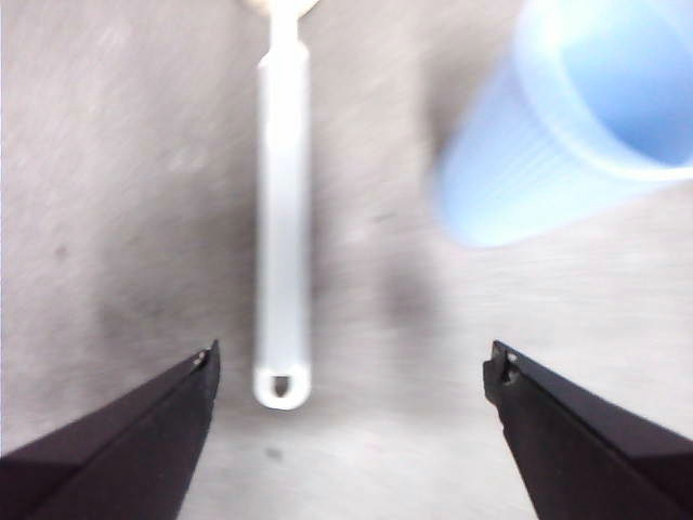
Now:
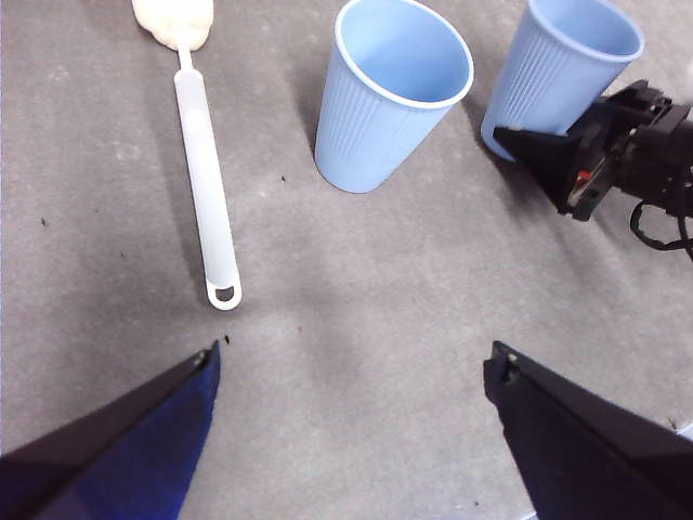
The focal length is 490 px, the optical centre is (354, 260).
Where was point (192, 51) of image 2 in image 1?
[298, 14]
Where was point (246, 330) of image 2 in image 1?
[302, 443]
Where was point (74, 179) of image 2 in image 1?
[111, 190]
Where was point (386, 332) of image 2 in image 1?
[494, 468]
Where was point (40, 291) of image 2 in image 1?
[42, 352]
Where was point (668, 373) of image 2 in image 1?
out of view
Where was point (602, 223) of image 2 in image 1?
out of view
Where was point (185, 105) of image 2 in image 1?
[271, 102]
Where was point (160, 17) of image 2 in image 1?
out of view
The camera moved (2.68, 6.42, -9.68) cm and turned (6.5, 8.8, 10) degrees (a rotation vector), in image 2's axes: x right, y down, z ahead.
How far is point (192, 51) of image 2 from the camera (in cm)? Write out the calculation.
Same point in image 1: (298, 14)
Lens distortion: small
Without the rotation = (298, 14) rotated by (-6.5, -8.8, -10) degrees = (187, 92)
Shift in y = 92 - 51 = 41 px
Pixels from centre = 92 - 260 = -168 px
Depth = (focal length · move down - pixels from centre · move ahead) / shift = (490 · 6.42 - (-168) · (-9.68)) / 41 = (3145.8 - 1626.24) / 41 = 1519.56 / 41 = 37.1 cm
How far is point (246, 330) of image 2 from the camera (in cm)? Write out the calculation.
Same point in image 1: (302, 443)
Lens distortion: small
Without the rotation = (302, 443) rotated by (-6.5, -8.8, -10) degrees = (260, 528)
Shift in y = 528 - 330 = 198 px
Pixels from centre = 528 - 260 = 268 px
Depth = (focal length · move down - pixels from centre · move ahead) / shift = (490 · 6.42 - 268 · (-9.68)) / 198 = (3145.8 - (-2594.24)) / 198 = 5740.04 / 198 = 29.0 cm
